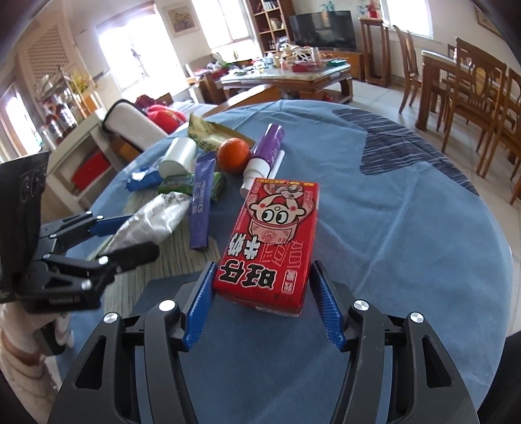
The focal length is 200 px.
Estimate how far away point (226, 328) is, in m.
0.12
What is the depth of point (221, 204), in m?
0.20
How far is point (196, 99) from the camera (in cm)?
254.5
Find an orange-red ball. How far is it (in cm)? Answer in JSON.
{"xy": [234, 152], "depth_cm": 19.8}
